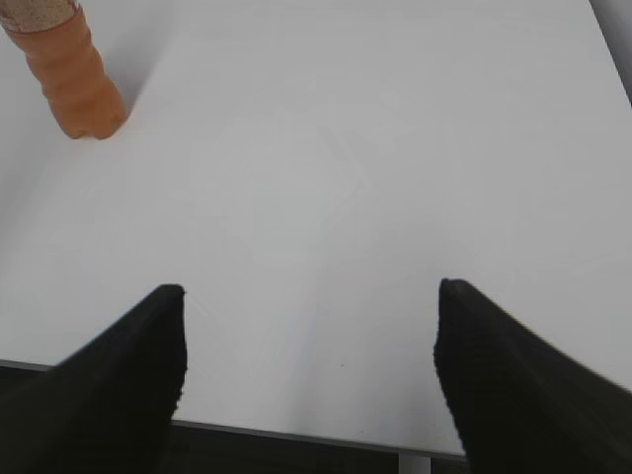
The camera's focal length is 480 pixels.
Find the depth of the bottle located at [49, 30]. Report lengths in centimetres. Number only.
37.4
In the robot's wrist image, does the tool tip move up or down to aim at the bottle located at [49, 30]?
up
If the gripper were to line up with the bottle located at [49, 30], would it shift left or right?
left
